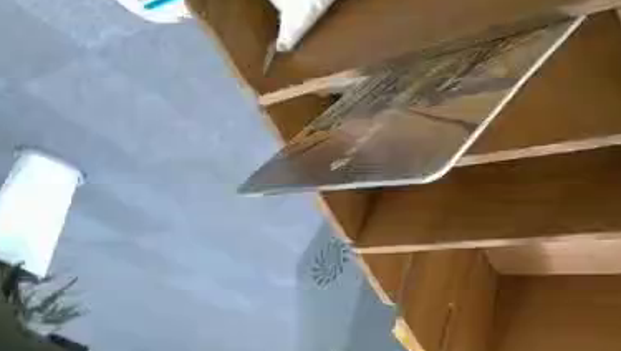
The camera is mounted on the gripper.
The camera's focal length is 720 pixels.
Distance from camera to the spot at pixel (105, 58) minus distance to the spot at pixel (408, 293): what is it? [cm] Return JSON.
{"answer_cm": 183}
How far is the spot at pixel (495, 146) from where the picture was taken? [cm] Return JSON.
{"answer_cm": 15}
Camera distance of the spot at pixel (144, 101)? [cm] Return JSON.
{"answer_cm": 222}
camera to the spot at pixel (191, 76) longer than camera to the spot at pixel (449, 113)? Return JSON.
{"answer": true}
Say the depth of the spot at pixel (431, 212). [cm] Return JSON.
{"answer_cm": 20}
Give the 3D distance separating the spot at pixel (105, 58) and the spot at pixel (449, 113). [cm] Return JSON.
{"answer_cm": 204}
